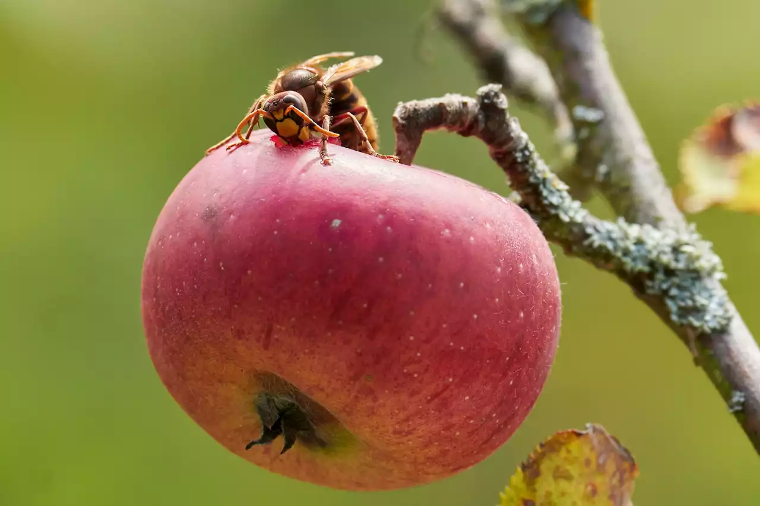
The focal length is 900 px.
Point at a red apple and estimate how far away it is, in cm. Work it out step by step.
Location: (349, 313)
Edge pixels: (145, 264), (550, 362)
Size in pixels = √((550 − 145)² + (362 − 264)²) = 417 px
Actual size ≈ 6.7 cm
Depth = focal length × actual size / size in pixels = 900 × 6.7 / 417 = 14.5 cm
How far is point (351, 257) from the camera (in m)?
0.14
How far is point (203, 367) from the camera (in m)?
0.15
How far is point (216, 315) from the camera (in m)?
0.14
